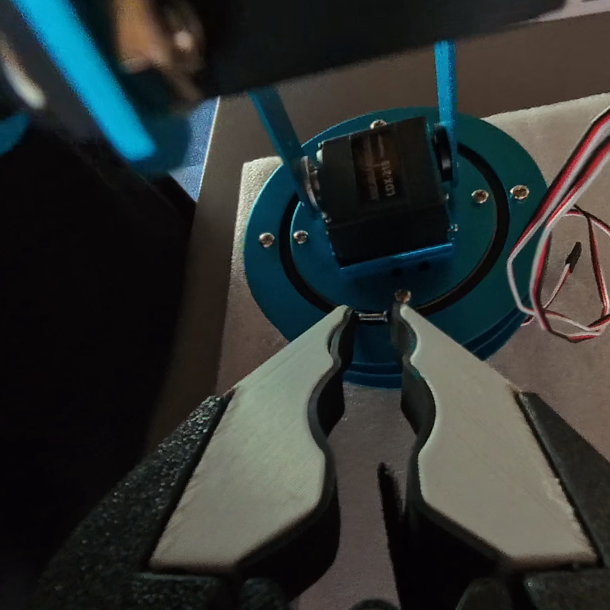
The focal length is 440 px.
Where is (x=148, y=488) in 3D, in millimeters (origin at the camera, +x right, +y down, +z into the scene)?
(-25, 32, 76)

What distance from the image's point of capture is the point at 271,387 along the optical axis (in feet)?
0.319

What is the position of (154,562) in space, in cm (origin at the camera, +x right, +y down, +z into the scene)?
(-2.1, 3.8, 6.4)

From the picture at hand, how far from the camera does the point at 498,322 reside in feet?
0.462

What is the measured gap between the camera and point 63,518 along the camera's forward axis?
0.223 meters

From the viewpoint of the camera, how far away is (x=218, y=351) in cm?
26.3

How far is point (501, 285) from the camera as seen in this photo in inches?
5.70

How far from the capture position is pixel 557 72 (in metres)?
0.286

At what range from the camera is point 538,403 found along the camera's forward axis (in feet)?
0.273

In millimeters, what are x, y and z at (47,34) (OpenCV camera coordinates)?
(-21, -23, 46)

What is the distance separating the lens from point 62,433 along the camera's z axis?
0.228m

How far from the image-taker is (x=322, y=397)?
0.096 meters
